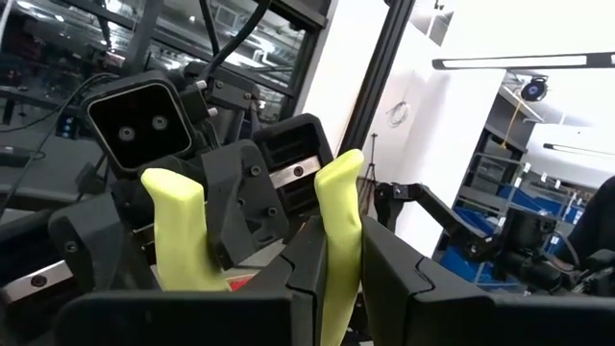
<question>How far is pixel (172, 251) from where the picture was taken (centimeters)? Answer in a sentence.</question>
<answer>Pixel (172, 251) appears at a camera distance of 10.4 cm.</answer>
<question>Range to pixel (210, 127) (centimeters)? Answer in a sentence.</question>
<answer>The camera is separated from pixel (210, 127) by 20.0 cm.</answer>
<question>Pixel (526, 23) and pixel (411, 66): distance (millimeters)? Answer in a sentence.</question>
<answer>The segment joining pixel (526, 23) and pixel (411, 66) has a length of 1079 mm.</answer>
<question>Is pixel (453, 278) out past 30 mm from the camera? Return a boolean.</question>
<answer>True</answer>
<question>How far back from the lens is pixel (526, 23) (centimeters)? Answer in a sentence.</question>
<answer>From where the picture was taken, pixel (526, 23) is about 284.2 cm away.</answer>
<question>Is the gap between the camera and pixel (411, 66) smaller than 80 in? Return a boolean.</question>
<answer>False</answer>
